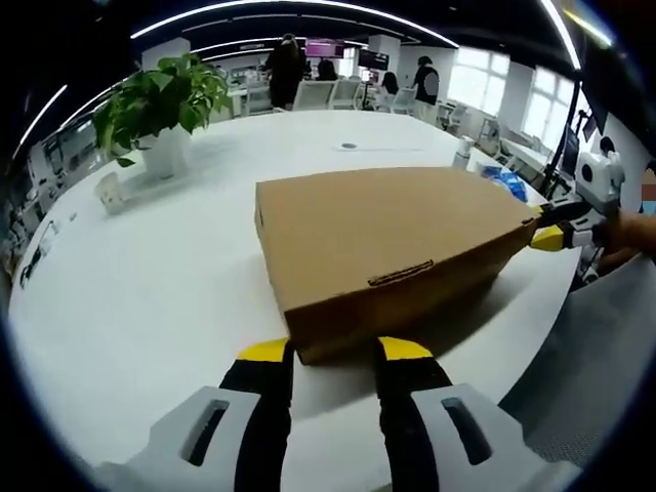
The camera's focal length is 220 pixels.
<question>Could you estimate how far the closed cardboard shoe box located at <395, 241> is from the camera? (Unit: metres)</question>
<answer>~0.124 metres</answer>
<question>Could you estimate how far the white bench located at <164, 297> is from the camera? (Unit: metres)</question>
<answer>~0.191 metres</answer>
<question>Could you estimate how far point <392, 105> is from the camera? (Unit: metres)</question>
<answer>~2.589 metres</answer>
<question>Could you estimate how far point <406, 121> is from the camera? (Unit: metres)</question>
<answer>~0.936 metres</answer>
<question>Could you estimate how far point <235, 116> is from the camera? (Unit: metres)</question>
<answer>~2.665 metres</answer>
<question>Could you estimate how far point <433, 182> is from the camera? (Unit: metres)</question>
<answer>~0.201 metres</answer>
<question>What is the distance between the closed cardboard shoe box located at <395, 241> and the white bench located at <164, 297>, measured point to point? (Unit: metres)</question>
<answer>~0.254 metres</answer>
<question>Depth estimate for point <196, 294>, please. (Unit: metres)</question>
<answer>~0.202 metres</answer>
